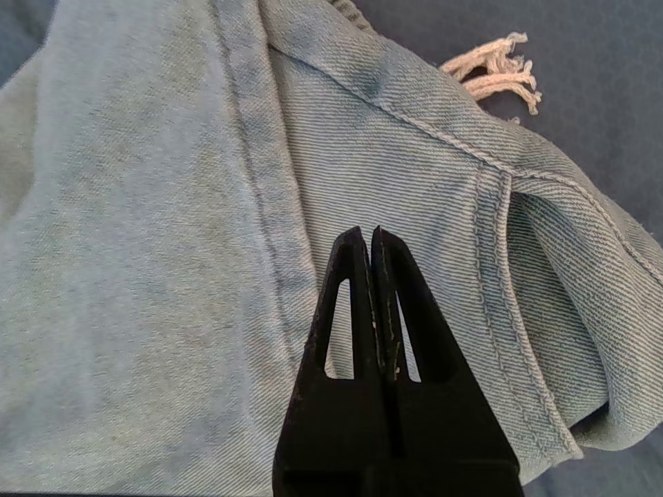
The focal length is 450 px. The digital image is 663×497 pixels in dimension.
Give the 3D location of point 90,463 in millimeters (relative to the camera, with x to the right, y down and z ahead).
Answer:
(-106, 95, 192)

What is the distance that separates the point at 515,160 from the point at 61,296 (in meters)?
0.194

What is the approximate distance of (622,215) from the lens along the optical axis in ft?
0.469

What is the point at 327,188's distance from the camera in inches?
6.36

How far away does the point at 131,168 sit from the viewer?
7.08 inches

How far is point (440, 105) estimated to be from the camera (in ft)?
0.449

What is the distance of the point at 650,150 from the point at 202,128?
19.8 centimetres

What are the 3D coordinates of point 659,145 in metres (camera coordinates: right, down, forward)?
(0.149, -0.047, 0.201)

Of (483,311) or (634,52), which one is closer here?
(483,311)

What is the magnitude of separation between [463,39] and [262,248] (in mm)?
137

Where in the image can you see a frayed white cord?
(494, 70)

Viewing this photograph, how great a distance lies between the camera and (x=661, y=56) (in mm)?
197

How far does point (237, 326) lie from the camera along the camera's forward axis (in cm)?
18.0

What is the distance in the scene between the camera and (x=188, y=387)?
184mm

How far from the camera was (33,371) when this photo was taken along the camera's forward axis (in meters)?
0.204

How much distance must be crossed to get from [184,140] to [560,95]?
16.9 cm

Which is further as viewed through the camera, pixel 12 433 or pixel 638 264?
pixel 12 433
